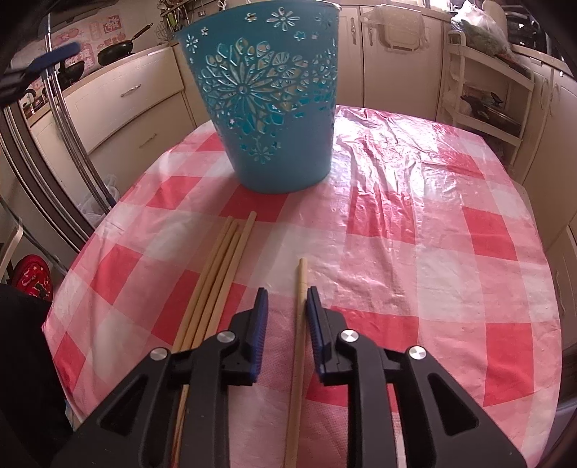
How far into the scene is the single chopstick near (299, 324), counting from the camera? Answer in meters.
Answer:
0.120
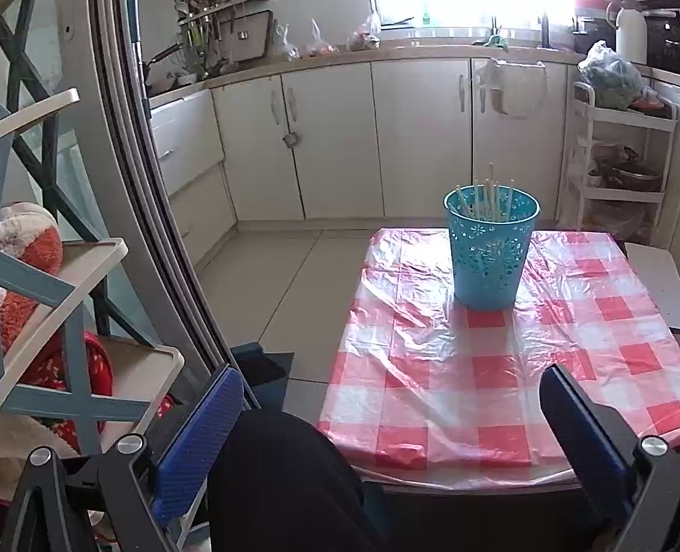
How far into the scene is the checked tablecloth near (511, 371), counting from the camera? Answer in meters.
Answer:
0.423
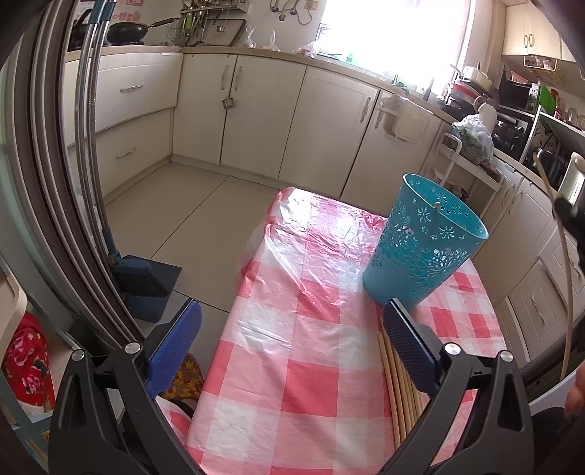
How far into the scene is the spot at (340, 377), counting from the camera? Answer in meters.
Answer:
0.195
